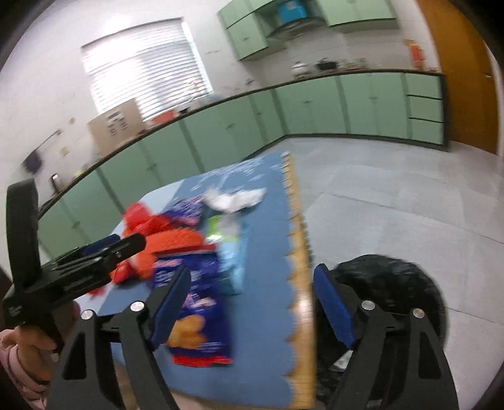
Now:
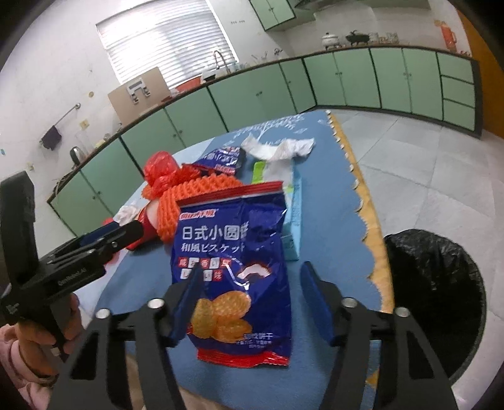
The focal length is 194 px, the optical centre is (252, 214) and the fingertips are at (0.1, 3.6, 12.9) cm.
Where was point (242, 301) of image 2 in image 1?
[200, 321]
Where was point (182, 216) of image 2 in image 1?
[154, 264]
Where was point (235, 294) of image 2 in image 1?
[195, 316]
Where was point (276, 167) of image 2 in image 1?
[228, 219]
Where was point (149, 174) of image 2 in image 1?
[130, 222]
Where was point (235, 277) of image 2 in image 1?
[193, 306]
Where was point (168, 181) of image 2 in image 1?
[145, 229]
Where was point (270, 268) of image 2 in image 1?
[215, 300]
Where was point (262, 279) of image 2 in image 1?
[211, 307]
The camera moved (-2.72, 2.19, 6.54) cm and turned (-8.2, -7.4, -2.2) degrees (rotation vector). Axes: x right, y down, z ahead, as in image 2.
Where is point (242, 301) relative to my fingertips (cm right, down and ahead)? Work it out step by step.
Match in image 1: (200, 321)
Lens distortion: too large to triangulate
Estimated depth ≈ 11.0 cm
Right of the camera ≈ -0.6 cm
Down from the camera ≈ 5.3 cm
Offset = (right, down, depth) − fingertips = (-0.6, 5.3, 11.0) − (0.1, 3.6, 12.9) = (-0.7, 1.7, -1.9) cm
Between the fingers? maybe
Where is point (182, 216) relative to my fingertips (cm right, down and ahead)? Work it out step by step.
Match in image 1: (154, 264)
Lens distortion: too large to triangulate
Estimated depth ≈ 15.6 cm
Right of the camera ≈ -5.9 cm
Down from the camera ≈ 0.2 cm
Offset = (right, down, depth) − fingertips = (-5.9, 0.2, 15.6) − (0.1, 3.6, 12.9) = (-6.0, -3.4, 2.7) cm
Between the fingers? no
